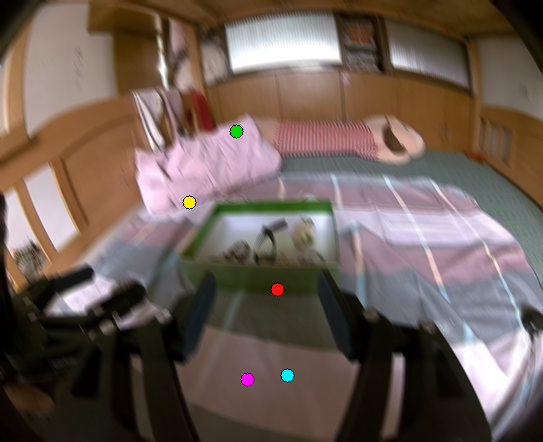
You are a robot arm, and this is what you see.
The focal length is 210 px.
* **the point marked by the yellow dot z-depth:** 68 cm
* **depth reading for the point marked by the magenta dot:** 22 cm
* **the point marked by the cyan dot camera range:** 22 cm
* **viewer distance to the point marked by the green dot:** 80 cm
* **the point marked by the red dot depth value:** 34 cm
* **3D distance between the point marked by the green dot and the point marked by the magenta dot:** 83 cm
